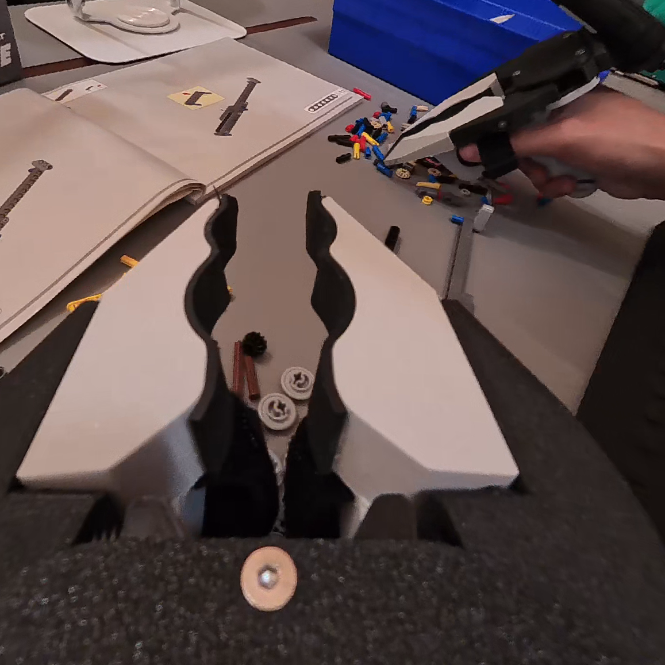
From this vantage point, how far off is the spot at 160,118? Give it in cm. 36.2
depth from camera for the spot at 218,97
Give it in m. 0.407
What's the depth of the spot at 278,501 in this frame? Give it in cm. 20.9
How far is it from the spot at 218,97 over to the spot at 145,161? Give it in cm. 15.3
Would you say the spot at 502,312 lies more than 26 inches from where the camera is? No
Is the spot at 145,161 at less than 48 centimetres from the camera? Yes
